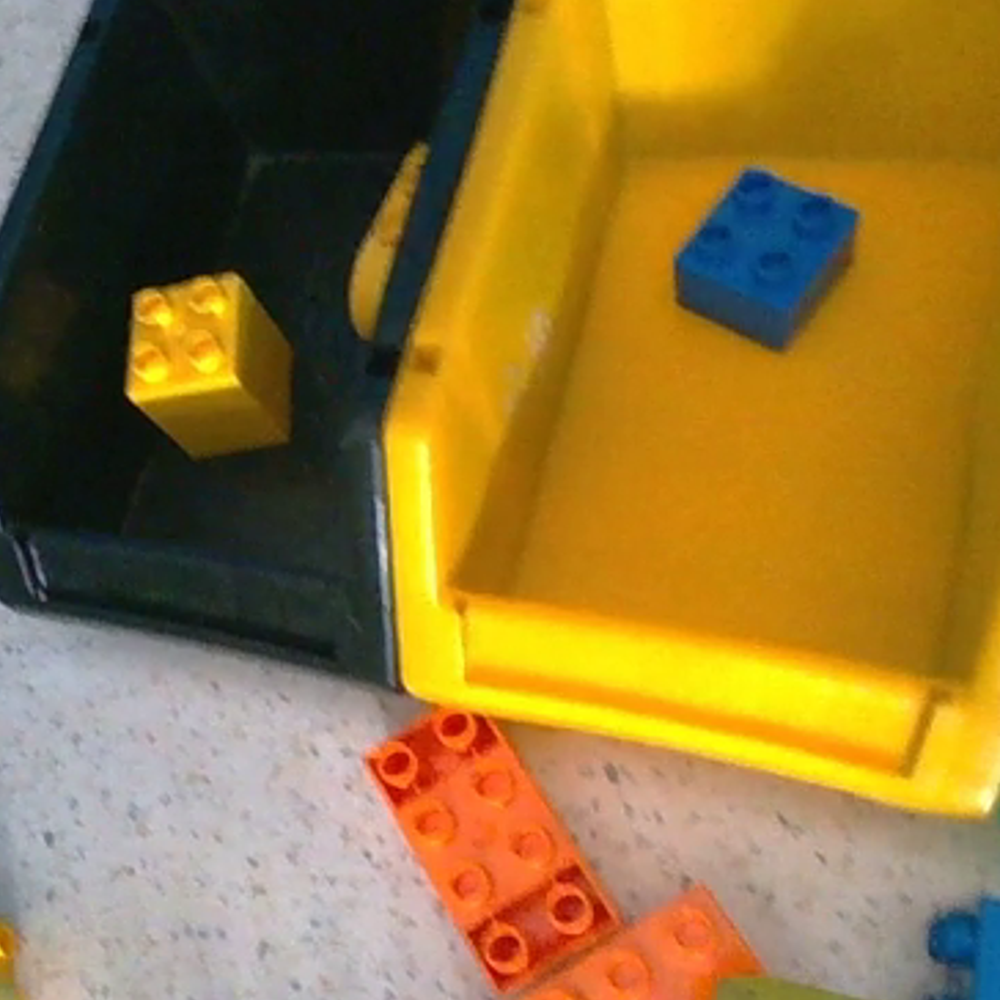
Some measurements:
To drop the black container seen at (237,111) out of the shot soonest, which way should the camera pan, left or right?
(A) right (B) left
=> (A) right
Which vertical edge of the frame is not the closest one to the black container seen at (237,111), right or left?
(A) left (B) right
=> (B) right
